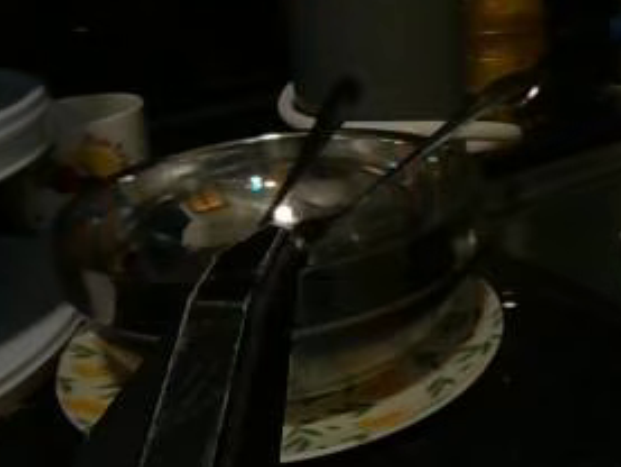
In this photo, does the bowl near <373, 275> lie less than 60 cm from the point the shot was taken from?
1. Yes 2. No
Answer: 1
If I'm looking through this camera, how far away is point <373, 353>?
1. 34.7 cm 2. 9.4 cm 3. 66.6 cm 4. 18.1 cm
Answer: 1
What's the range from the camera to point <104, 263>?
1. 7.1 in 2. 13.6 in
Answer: 2
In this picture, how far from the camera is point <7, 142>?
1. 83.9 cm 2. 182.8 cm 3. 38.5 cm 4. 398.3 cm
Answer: 3
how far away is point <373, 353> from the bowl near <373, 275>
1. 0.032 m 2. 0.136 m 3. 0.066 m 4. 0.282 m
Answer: 1
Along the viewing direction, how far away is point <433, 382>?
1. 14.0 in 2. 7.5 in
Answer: 1
